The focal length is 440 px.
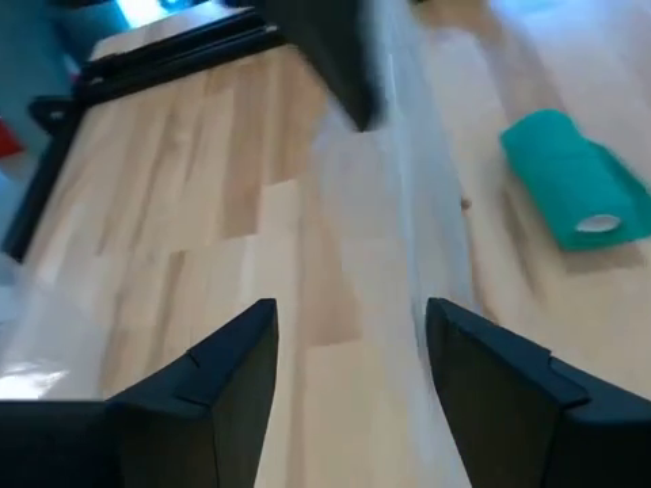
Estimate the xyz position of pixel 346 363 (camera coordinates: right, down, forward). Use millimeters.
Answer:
(14, 82, 299)

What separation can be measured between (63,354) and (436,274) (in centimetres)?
28.5

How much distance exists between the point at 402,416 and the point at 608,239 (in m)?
0.17

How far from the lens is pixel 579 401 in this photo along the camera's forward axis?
2.39 inches

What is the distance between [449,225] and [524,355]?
269 millimetres

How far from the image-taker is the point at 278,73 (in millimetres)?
508

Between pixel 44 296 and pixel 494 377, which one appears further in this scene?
pixel 44 296

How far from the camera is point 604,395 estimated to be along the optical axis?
0.205ft

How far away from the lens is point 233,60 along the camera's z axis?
21.73 inches

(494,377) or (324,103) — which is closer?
(494,377)

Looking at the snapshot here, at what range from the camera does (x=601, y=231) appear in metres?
0.28

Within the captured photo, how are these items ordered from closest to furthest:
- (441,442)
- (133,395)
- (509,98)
(133,395), (441,442), (509,98)

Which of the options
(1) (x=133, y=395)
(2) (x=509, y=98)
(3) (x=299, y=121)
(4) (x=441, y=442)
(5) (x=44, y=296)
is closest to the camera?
(1) (x=133, y=395)

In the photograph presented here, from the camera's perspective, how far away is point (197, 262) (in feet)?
1.26

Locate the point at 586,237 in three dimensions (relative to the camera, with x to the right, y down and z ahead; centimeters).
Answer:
(16.3, -0.4, 28.3)

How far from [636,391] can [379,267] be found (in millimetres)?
168

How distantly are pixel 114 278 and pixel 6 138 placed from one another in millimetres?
2156

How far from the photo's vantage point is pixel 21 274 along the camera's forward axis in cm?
28.7

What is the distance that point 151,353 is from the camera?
34.7cm

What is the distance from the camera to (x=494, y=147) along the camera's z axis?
0.36 meters

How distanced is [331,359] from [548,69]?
1.028 feet

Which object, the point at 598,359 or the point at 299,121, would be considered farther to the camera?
the point at 299,121

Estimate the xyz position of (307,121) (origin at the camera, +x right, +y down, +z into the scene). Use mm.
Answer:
(-19, -125, 446)
